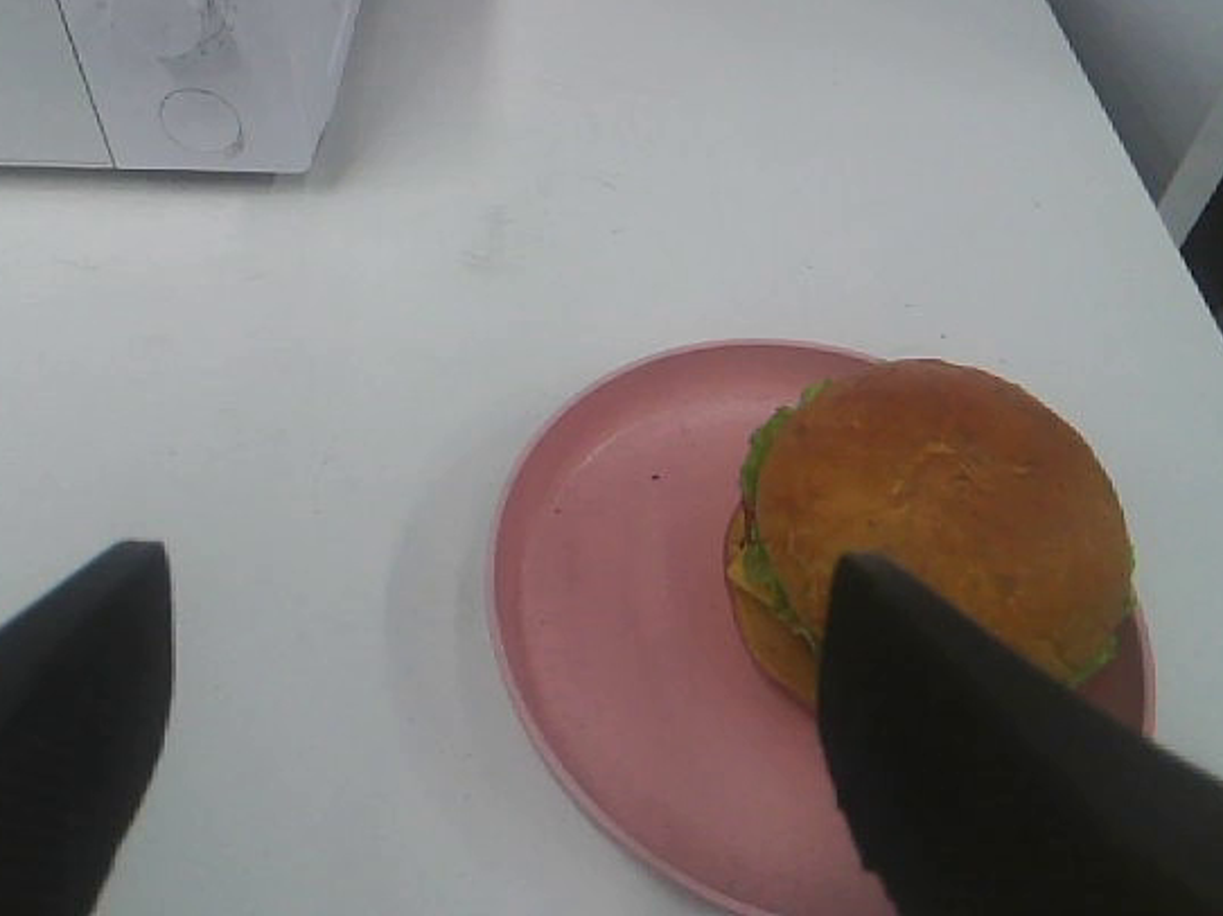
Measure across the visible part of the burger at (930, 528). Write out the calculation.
Physical span ≈ 12.1 cm
Endpoints: (724, 546), (1122, 512)
Apparent span = sqrt((1122 - 724)^2 + (546 - 512)^2) = 399 px
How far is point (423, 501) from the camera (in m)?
0.42
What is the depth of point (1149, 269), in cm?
50.1
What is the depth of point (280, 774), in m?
0.36
